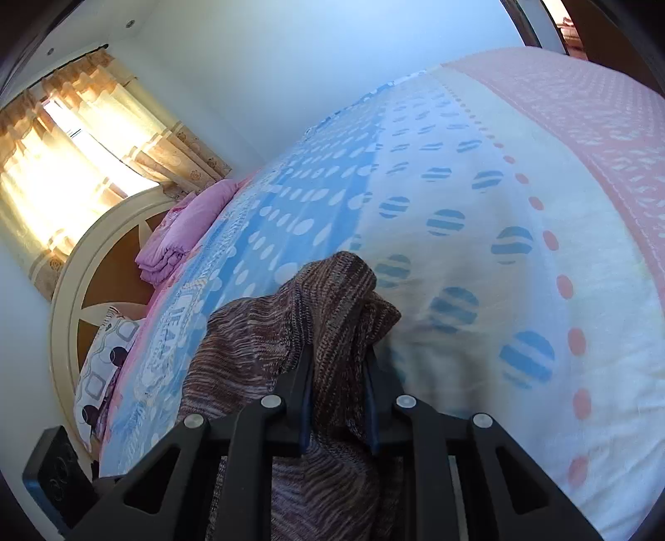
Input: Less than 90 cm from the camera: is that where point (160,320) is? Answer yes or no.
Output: yes
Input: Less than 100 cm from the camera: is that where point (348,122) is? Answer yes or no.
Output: yes
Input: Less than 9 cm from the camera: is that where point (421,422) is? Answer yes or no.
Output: yes
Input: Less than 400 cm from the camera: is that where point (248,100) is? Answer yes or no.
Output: yes
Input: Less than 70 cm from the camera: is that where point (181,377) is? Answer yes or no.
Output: yes
